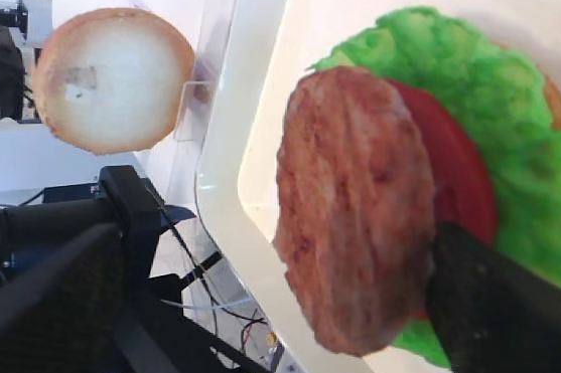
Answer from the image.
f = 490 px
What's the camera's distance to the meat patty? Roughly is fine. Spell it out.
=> Five inches.
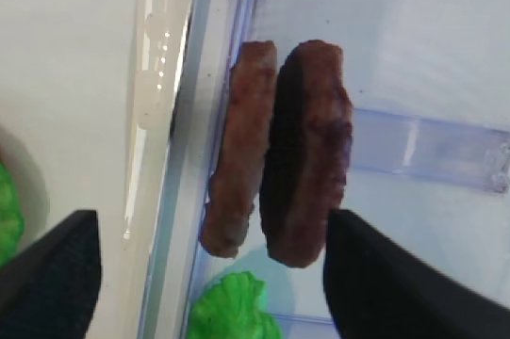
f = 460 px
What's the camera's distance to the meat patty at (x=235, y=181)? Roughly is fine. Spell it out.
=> Six inches.
